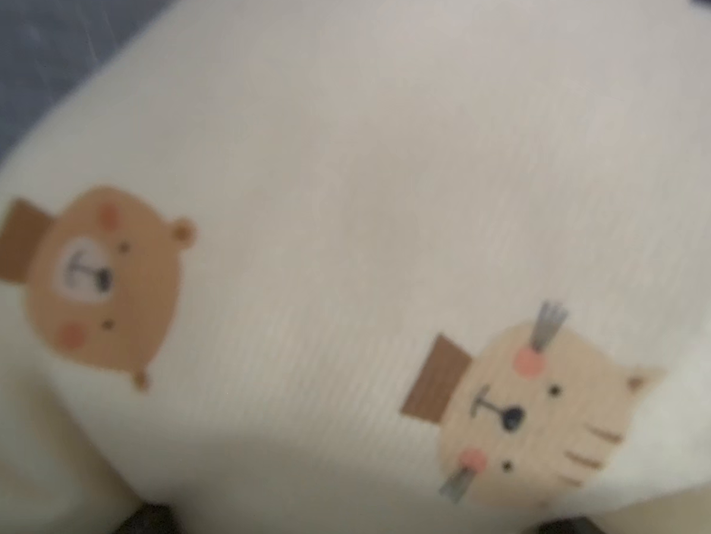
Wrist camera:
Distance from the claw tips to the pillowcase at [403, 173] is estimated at 74 mm.
